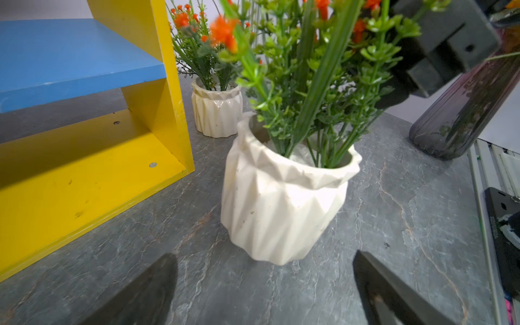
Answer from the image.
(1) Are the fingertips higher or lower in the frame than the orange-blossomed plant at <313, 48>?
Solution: lower
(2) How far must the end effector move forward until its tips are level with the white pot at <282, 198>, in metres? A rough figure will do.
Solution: 0.03m
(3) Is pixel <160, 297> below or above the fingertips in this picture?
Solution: below
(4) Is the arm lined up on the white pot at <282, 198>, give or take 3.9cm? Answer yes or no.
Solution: yes
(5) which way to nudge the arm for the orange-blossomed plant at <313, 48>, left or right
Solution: right
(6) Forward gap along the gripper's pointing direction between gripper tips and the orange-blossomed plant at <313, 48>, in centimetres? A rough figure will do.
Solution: 5cm
